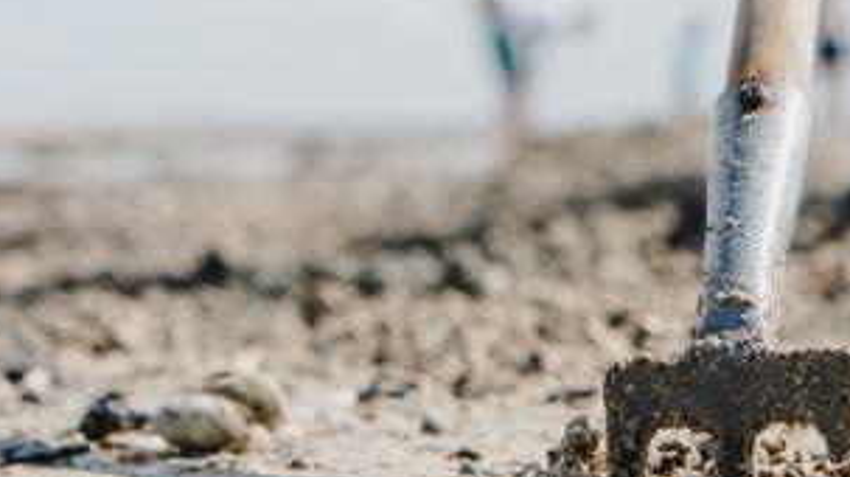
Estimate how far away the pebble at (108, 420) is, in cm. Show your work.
Opposite edges: (84, 439), (127, 396)
Real size ≈ 2.6 cm
Size in the image = √((127 - 84)² + (439 - 396)²) = 61 px
Focal length ≈ 2330 px
Depth = focal length · real size / size in the image = 2330 · 2.6 / 61 = 99.3 cm
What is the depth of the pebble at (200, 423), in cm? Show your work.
Opposite edges: (152, 422), (249, 422)
Real size ≈ 4.1 cm
Size in the image = 249 - 152 = 97 px
Depth = focal length · real size / size in the image = 2330 · 4.1 / 97 = 98.5 cm
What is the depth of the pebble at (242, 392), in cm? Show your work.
Opposite edges: (210, 374), (284, 420)
Real size ≈ 3.8 cm
Size in the image = √((284 - 210)² + (420 - 374)²) = 87 px
Depth = focal length · real size / size in the image = 2330 · 3.8 / 87 = 101.8 cm
